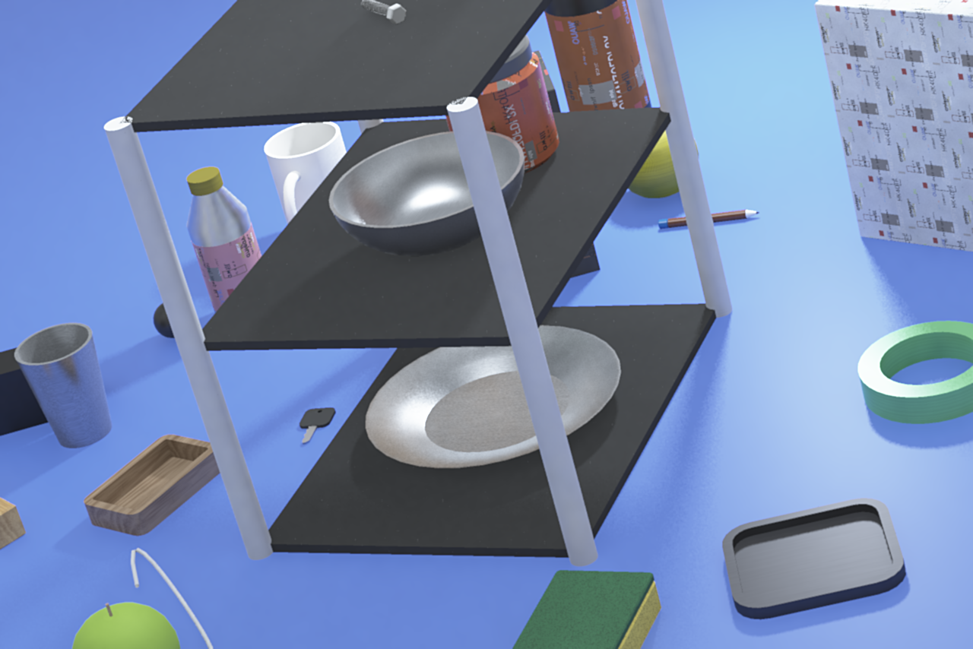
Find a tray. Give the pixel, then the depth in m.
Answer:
(812, 558), 1.994 m

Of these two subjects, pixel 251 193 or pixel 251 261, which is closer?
pixel 251 261

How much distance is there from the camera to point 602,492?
212.6 cm

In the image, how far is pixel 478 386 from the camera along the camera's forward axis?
7.549ft

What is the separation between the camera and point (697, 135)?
8.647 feet

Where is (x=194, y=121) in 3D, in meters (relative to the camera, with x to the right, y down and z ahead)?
(-0.204, -0.142, 1.982)

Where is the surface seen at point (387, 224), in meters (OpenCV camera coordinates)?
(-0.076, -0.076, 2.169)

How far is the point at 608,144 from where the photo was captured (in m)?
2.22

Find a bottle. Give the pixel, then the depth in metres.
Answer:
(220,234), 2.473 metres

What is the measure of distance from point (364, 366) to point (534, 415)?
0.42 m

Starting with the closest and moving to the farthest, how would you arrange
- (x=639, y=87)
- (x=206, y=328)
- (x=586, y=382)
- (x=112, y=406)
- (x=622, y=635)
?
(x=622, y=635) < (x=206, y=328) < (x=586, y=382) < (x=112, y=406) < (x=639, y=87)

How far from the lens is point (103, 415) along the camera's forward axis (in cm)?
239.5

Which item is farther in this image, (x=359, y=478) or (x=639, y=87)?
(x=639, y=87)

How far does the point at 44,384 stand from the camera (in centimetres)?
236.0

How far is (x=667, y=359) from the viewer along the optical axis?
7.463 feet

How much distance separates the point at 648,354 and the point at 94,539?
1.535 feet

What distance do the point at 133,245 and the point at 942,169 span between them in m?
0.83

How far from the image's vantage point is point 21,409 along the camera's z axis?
244.0cm

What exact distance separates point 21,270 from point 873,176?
33.96 inches
